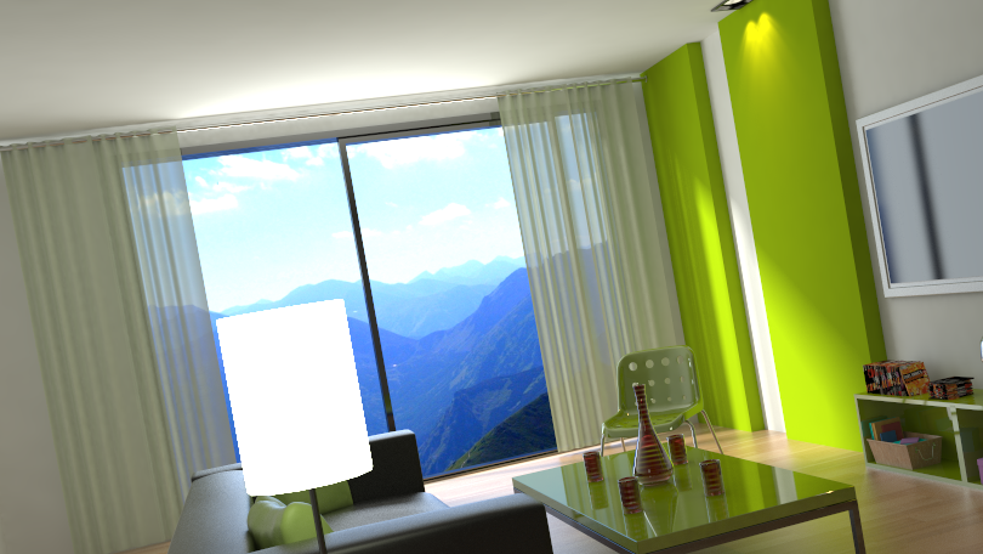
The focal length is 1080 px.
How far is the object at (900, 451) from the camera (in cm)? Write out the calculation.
Endpoints: (873, 456), (941, 447)
Real size ≈ 34.8 cm
Size in the image = √((941 − 873)² + (456 − 447)²) = 69 px
Depth = focal length × real size / size in the image = 1080 × 34.8 / 69 = 544.7 cm
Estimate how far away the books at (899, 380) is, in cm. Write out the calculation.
Endpoints: (864, 378), (928, 378)
Real size ≈ 32.0 cm
Size in the image = 928 − 864 = 64 px
Depth = focal length × real size / size in the image = 1080 × 32.0 / 64 = 540.0 cm
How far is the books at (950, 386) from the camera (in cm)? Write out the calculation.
Endpoints: (928, 391), (972, 383)
Real size ≈ 20.8 cm
Size in the image = √((972 − 928)² + (391 − 383)²) = 45 px
Depth = focal length × real size / size in the image = 1080 × 20.8 / 45 = 499.2 cm
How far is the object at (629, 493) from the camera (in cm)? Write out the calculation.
Endpoints: (627, 476), (633, 514)
Real size ≈ 13.9 cm
Size in the image = √((633 − 627)² + (514 − 476)²) = 38 px
Depth = focal length × real size / size in the image = 1080 × 13.9 / 38 = 395.1 cm
